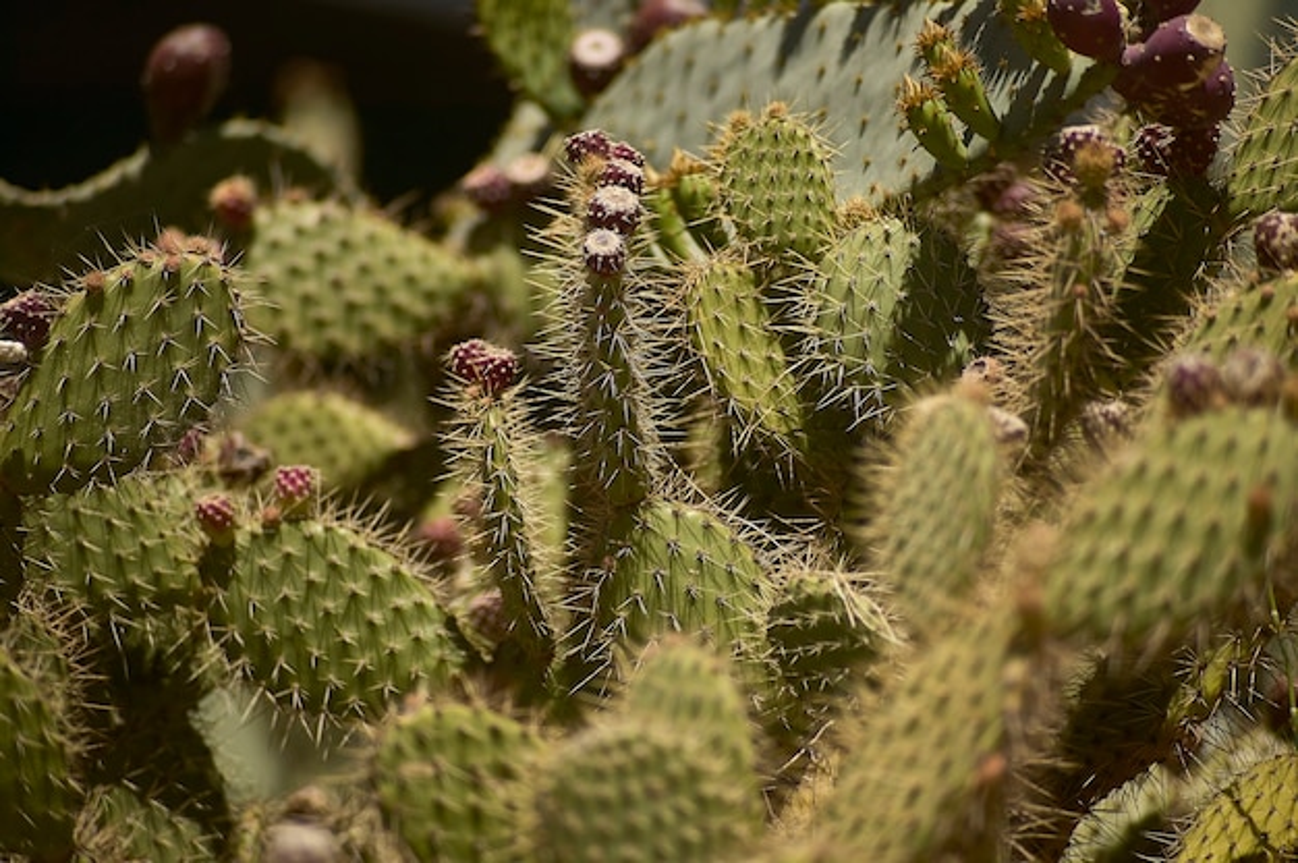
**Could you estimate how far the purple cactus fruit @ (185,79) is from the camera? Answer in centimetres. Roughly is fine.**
143

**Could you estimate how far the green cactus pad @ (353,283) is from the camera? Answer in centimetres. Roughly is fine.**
138

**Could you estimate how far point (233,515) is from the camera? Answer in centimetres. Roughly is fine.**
111

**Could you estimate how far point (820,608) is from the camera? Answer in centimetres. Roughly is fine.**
103

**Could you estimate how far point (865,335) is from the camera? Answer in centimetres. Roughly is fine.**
112

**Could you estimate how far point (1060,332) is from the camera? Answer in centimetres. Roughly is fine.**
105

